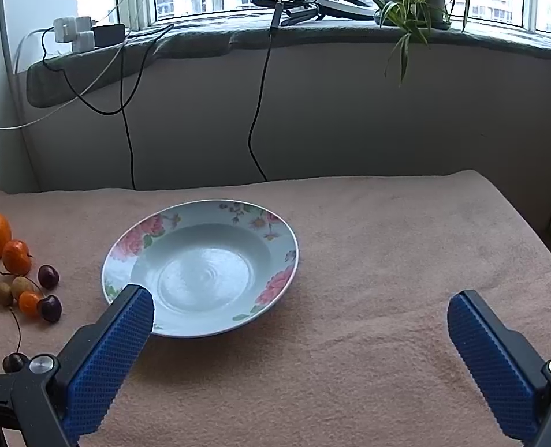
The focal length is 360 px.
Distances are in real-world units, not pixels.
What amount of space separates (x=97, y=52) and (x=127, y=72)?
0.239ft

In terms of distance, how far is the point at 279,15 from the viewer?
1.576 ft

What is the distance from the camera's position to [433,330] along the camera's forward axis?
249 mm

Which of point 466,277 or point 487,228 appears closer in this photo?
point 466,277

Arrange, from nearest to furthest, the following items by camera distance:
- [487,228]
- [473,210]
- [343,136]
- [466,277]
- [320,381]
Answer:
[320,381], [466,277], [487,228], [473,210], [343,136]

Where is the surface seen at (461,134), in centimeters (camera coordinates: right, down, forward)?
(34.0, -15.9, 57.0)

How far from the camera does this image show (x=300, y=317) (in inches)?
11.00

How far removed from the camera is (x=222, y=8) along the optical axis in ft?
3.782

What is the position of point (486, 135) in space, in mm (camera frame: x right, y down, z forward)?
(397, -160, 571)

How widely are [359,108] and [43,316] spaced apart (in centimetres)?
52.6

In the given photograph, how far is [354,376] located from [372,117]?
44.7 cm

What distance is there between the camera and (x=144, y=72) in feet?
1.687

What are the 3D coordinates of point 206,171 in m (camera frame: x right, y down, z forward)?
(-0.120, -0.090, 0.604)

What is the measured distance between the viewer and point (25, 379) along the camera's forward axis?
0.061m

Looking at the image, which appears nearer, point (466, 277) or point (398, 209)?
point (466, 277)

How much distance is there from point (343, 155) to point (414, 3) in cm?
28.2

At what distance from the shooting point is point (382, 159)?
1.959ft

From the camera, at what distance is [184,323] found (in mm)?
264

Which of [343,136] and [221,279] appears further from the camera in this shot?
[343,136]

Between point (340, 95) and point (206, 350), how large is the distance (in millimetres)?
441

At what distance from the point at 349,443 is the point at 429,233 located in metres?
0.242

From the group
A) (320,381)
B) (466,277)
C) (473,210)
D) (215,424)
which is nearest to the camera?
(215,424)

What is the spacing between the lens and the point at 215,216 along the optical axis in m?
0.370
